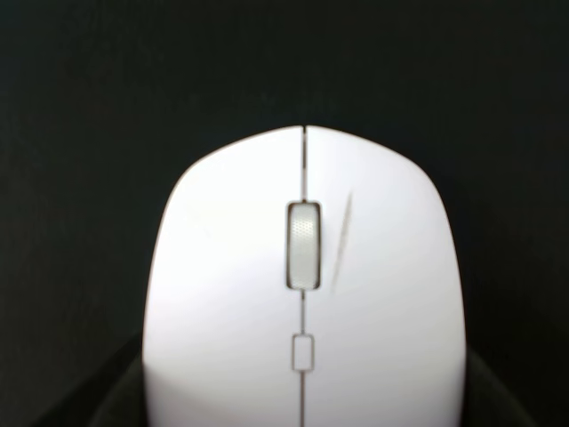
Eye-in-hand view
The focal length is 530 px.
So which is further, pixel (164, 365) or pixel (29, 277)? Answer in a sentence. That's pixel (29, 277).
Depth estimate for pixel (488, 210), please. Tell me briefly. 0.122 m or so.
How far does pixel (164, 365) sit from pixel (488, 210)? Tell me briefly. About 0.078 m.
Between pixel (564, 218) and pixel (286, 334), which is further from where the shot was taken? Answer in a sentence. Pixel (564, 218), it's more distant.
